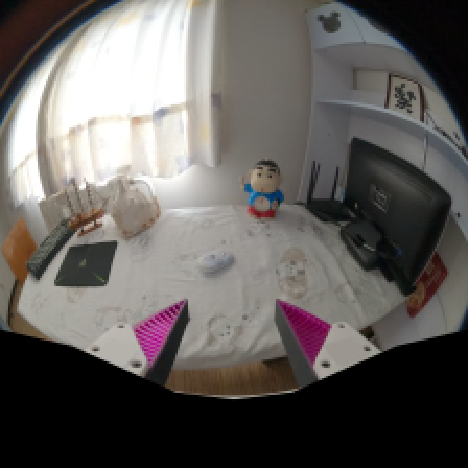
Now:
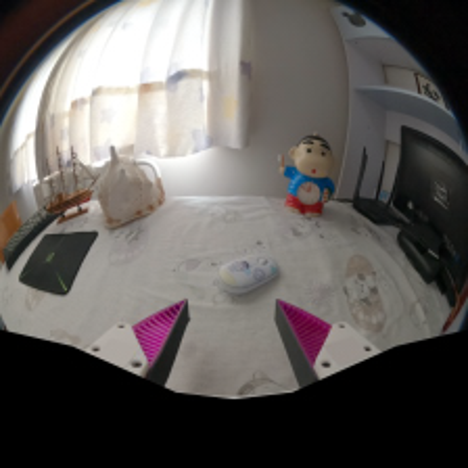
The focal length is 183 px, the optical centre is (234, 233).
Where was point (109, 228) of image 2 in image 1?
[125, 238]
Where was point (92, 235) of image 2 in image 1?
[113, 243]
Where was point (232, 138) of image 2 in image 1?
[208, 159]
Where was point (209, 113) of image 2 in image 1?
[189, 139]
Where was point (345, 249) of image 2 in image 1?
[285, 244]
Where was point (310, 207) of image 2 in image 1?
[264, 213]
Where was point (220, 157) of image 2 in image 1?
[199, 174]
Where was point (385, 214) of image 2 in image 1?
[337, 212]
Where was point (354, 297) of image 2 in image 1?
[282, 275]
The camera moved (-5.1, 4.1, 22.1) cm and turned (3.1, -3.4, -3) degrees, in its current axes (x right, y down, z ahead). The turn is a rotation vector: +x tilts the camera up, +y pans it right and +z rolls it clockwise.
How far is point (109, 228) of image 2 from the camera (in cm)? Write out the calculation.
In image 1: (125, 238)
Lens distortion: too large to triangulate
Depth by eye ~ 37.3 cm
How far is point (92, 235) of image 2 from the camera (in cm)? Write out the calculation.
In image 1: (113, 243)
Lens distortion: too large to triangulate
Depth by eye ~ 34.2 cm
